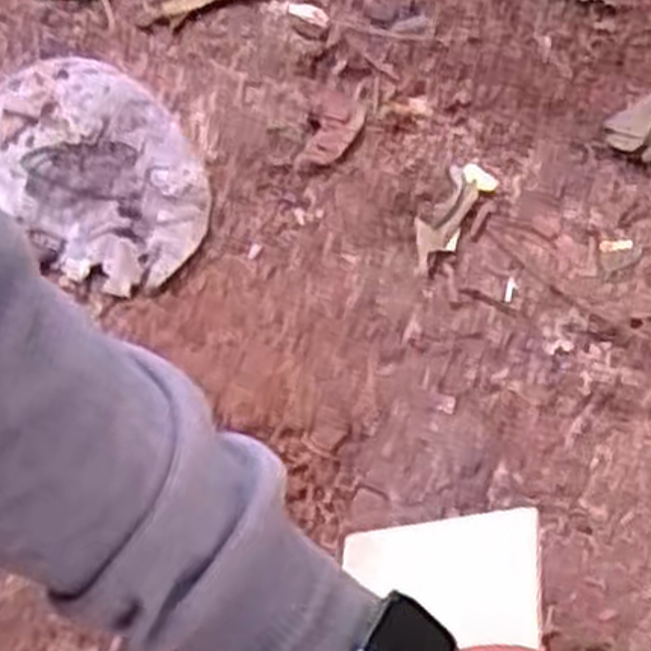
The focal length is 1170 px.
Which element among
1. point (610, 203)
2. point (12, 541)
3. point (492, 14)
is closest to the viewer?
point (12, 541)

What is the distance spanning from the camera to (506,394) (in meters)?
0.63

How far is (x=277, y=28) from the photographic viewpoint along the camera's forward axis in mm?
829

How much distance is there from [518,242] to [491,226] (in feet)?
0.07

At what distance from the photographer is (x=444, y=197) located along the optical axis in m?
0.72

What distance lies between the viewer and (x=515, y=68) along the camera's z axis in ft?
2.61

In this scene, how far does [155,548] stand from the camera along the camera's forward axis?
0.41 meters

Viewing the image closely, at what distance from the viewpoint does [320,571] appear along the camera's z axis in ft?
1.48

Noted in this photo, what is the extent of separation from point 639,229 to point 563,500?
191 mm

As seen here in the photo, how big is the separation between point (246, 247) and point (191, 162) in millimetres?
79

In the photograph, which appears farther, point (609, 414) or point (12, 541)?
point (609, 414)

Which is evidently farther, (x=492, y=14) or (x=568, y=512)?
(x=492, y=14)

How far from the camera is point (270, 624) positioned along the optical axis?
0.43 metres

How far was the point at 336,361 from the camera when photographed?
64.9 centimetres

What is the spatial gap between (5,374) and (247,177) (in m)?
0.37

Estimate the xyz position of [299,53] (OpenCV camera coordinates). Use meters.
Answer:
(-0.018, -0.191, 0.813)

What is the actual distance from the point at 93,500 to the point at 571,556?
276mm

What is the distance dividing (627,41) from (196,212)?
33.8 centimetres

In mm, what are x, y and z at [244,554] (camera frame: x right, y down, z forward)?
(-28, 82, 430)

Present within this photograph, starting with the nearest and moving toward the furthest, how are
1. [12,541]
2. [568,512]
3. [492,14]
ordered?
[12,541] → [568,512] → [492,14]

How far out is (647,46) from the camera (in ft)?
2.67

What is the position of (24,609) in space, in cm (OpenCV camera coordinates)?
(-14.1, 13.4, 57.9)
